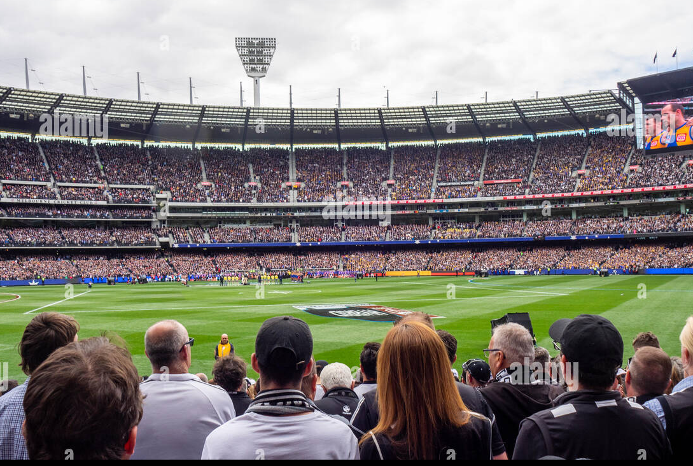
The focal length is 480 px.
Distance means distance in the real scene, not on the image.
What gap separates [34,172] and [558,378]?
81547mm

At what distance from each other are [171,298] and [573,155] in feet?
222

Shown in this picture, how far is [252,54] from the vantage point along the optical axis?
74.3m

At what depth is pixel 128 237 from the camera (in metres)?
73.1

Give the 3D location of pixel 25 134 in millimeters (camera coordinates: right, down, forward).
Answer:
(-49308, -15055, 75365)

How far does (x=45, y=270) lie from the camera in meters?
60.9

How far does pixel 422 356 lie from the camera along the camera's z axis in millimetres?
3003

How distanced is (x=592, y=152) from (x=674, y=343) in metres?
69.4

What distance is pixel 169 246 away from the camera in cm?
7740

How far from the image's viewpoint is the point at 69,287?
38129mm

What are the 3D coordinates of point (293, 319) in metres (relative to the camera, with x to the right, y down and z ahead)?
(-0.37, 0.60, 3.33)

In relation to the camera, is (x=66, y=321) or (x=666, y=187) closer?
(x=66, y=321)

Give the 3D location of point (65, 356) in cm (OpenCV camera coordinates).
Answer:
(-131, 58, 228)

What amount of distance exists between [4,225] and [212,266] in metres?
28.8

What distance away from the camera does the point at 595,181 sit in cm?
7221

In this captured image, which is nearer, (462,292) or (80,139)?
(462,292)

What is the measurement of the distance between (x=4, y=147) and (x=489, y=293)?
72823 mm

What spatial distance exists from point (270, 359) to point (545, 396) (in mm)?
3115

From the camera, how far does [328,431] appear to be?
2774 mm

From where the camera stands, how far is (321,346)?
17.1 m
